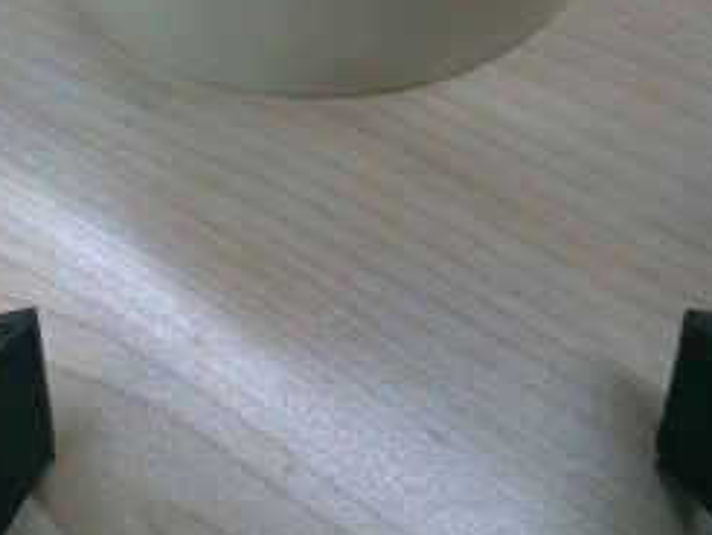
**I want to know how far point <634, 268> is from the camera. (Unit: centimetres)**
Point <634, 268> sits about 11.6cm away.

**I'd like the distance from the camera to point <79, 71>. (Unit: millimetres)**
Estimated at 129mm.

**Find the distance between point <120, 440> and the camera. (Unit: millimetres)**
About 94mm.

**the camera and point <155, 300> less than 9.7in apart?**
yes

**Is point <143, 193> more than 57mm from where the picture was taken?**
yes

